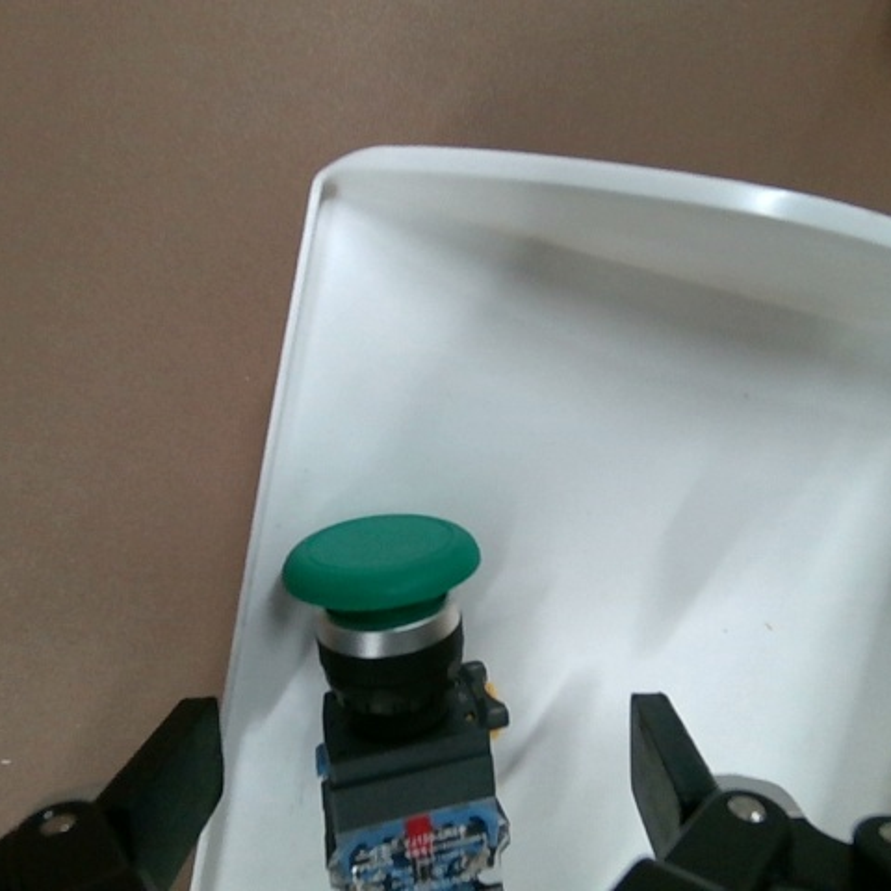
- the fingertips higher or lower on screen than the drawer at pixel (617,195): Lower.
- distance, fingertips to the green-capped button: 4.2 centimeters.
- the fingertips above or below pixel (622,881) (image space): Above.
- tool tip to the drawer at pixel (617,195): 11.7 centimeters.
